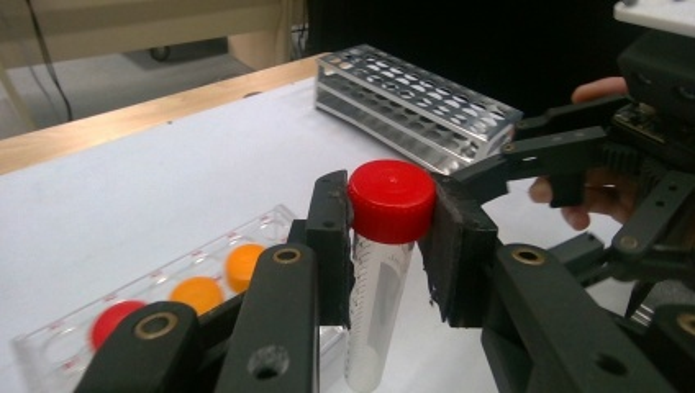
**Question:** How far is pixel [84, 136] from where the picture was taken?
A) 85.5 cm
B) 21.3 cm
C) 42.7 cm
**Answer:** C

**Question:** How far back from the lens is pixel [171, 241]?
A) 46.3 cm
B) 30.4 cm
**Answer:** B

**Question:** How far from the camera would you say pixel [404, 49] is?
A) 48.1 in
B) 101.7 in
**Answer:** A

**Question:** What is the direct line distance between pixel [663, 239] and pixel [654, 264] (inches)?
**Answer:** 0.6 in

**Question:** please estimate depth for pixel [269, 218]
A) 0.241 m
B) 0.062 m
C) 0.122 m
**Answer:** A

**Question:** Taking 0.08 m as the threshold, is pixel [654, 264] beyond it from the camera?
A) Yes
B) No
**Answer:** A

